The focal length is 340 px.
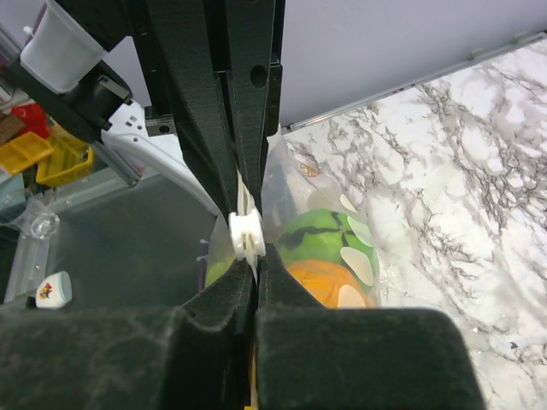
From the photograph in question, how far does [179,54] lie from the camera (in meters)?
0.132

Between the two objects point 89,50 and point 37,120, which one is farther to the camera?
point 37,120

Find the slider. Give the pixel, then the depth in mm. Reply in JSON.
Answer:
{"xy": [245, 235], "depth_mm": 122}

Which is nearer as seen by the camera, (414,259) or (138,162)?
(414,259)

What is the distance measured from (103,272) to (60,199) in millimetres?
275

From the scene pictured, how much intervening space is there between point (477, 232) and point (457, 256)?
2.10 inches

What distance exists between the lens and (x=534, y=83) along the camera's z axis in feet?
2.129

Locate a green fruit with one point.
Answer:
[320,239]

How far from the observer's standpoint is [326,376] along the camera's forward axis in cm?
3.0

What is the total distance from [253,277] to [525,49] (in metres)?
0.879

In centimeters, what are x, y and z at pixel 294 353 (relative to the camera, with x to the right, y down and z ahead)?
(0.2, 1.4, 3.1)

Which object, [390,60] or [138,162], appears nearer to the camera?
[390,60]

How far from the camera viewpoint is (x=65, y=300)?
630 mm

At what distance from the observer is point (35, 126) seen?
6.741 feet

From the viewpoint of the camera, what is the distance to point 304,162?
68.2cm

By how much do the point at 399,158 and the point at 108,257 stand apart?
61.1 centimetres

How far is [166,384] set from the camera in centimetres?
3.4

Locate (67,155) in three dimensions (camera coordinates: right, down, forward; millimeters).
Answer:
(-1347, -338, 2137)

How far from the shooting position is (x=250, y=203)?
148mm
